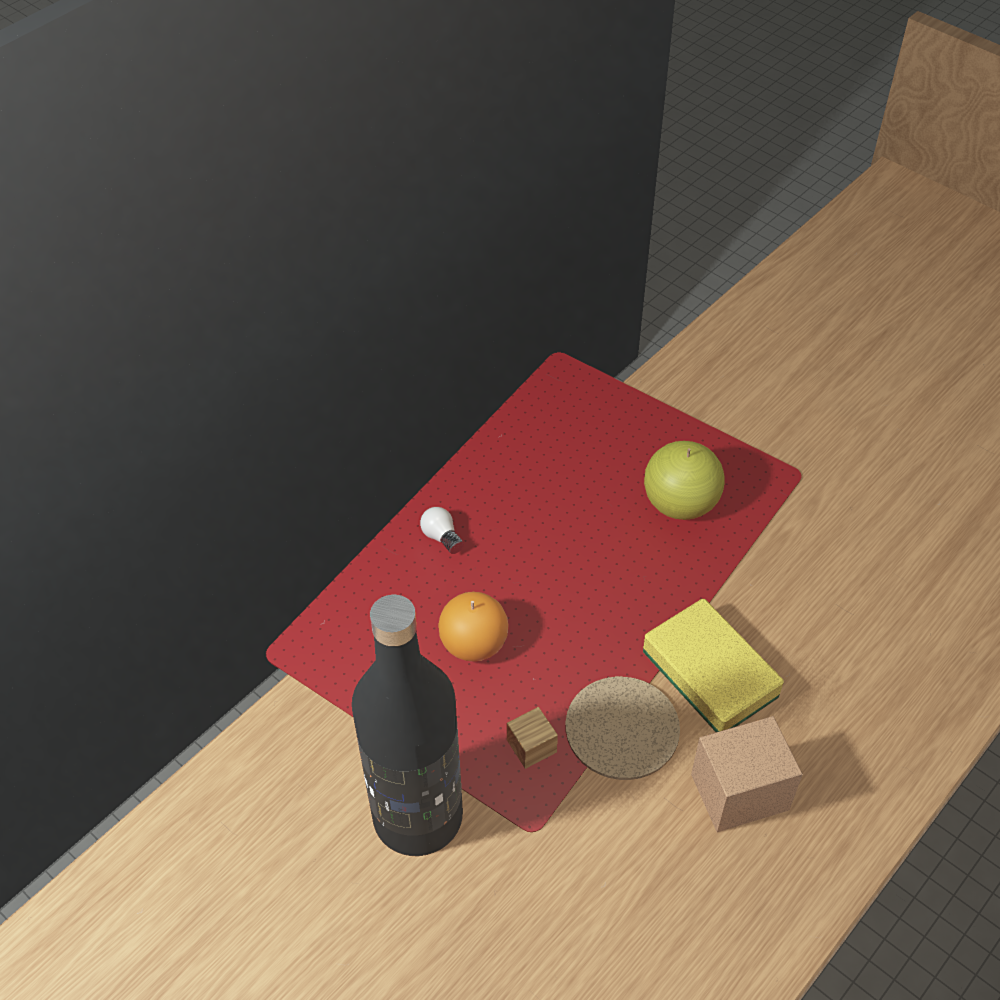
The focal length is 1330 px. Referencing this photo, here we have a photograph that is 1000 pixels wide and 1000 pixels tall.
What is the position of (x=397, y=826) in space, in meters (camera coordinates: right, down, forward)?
(-0.081, 0.258, 1.056)

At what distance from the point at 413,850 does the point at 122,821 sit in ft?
0.81

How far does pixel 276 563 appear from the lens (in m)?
1.76

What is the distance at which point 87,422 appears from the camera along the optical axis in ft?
4.41

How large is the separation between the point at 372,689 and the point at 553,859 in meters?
0.26

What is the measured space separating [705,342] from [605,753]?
522 mm

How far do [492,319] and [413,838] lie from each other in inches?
36.99

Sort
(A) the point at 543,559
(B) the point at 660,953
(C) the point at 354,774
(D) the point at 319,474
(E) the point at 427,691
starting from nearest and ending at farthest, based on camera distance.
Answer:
(E) the point at 427,691, (B) the point at 660,953, (C) the point at 354,774, (A) the point at 543,559, (D) the point at 319,474

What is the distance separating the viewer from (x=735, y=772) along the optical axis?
3.504 ft

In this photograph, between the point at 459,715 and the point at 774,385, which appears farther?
the point at 774,385

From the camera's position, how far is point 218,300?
4.579 ft

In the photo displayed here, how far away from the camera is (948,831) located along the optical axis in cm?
174.6

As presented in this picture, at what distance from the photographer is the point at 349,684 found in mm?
1196

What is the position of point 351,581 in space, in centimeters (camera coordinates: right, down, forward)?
(-14.1, 7.7, 126.6)

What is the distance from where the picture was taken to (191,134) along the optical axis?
4.084 feet

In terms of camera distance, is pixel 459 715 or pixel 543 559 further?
pixel 543 559

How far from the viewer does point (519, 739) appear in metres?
1.12

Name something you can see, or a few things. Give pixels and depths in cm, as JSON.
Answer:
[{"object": "bulb", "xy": [441, 528], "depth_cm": 127.3}, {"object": "sponge", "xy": [712, 666], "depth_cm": 117.2}]
